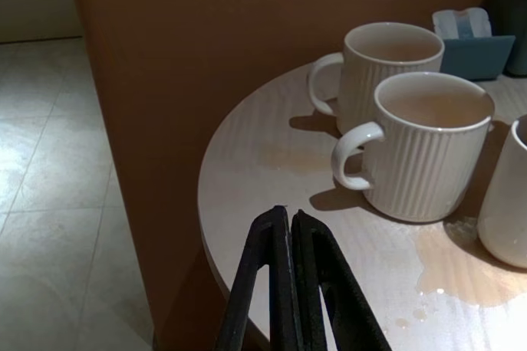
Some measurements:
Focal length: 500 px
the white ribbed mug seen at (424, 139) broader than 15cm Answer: No
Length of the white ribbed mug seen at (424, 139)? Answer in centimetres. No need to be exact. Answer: 13
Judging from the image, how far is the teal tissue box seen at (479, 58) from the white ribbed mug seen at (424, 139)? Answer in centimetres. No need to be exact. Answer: 31
